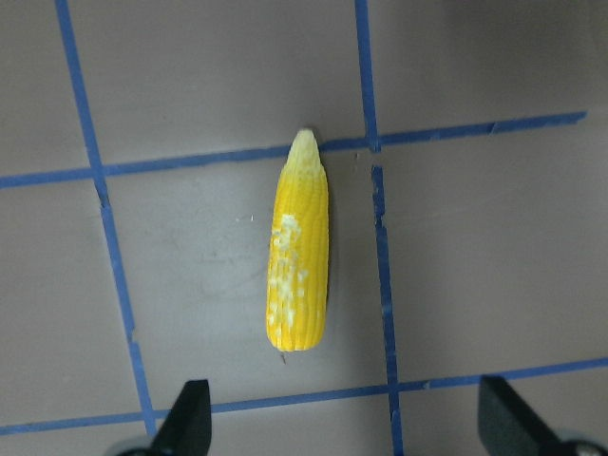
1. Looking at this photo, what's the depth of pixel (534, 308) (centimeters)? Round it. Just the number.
42
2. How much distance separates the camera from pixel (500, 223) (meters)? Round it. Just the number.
0.40
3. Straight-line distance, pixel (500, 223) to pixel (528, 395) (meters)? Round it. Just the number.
0.18
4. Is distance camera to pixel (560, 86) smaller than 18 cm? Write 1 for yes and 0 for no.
0
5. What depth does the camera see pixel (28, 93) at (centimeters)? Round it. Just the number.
36
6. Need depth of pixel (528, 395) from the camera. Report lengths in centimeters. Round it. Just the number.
44
